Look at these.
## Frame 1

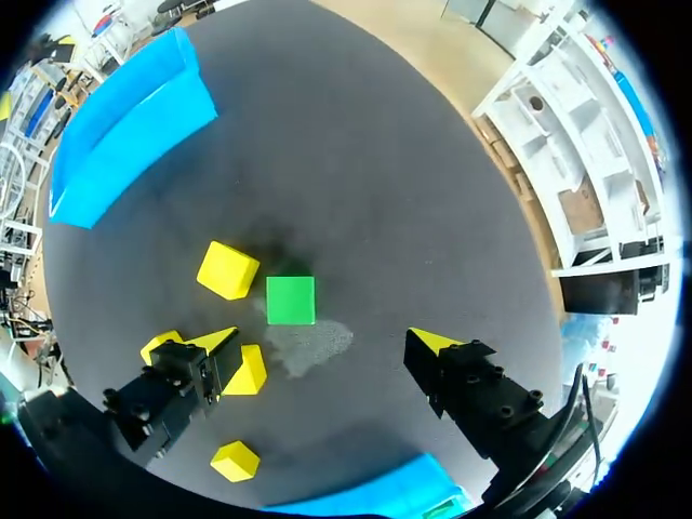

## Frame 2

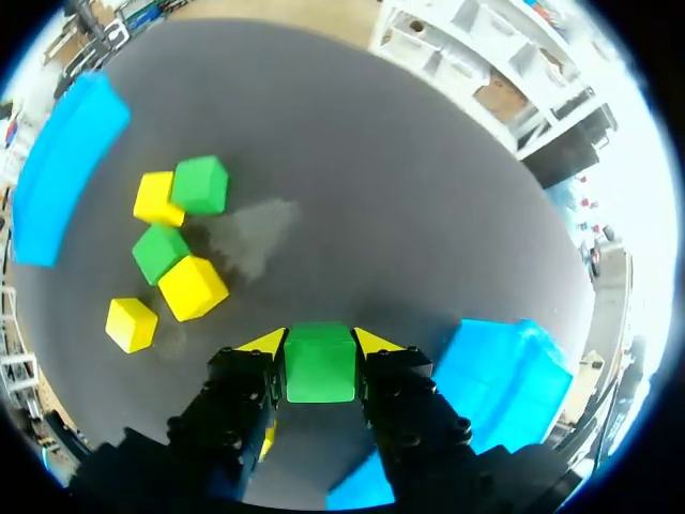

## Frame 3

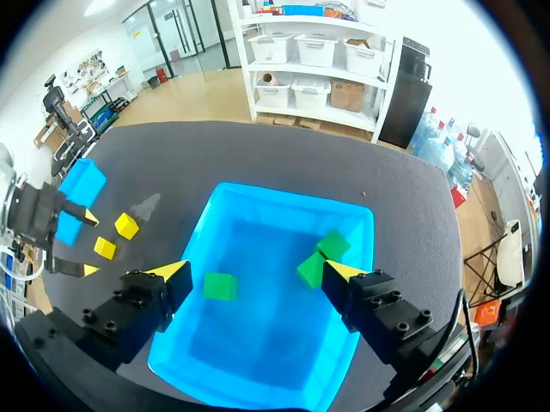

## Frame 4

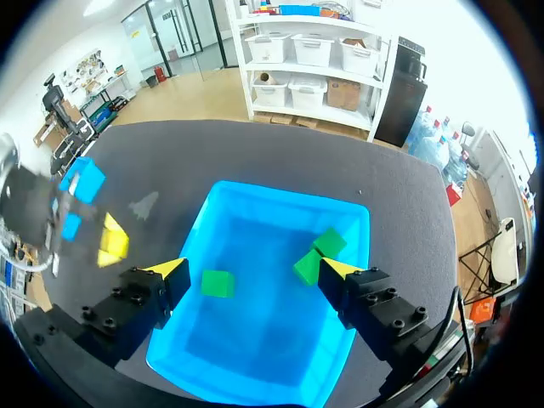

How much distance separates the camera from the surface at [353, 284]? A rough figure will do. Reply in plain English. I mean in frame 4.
The surface at [353, 284] appears at a camera distance of 7 centimetres.
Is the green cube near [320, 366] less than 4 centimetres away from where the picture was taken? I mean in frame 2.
no
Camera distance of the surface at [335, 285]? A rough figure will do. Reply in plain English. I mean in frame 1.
The distance from the camera to the surface at [335, 285] is 16 centimetres.
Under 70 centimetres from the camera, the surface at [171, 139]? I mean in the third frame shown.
yes
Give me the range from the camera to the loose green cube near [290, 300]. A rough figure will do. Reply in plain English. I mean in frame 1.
Looking through the camera, the loose green cube near [290, 300] is about 13 centimetres away.
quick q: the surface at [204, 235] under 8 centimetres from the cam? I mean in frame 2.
no
